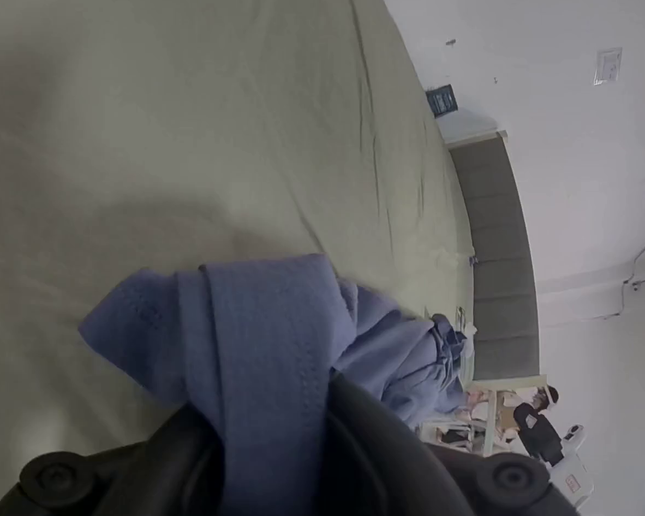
what is the distance from camera to pixel (518, 220) minus the distance to pixel (100, 300)
=> Approximately 1.130 m
From where the camera is, is pixel (257, 11) the more distant one compared to pixel (525, 73)? Return a boolean.
=> False
Quick one: depth of pixel (142, 40)?
=> Approximately 0.097 m
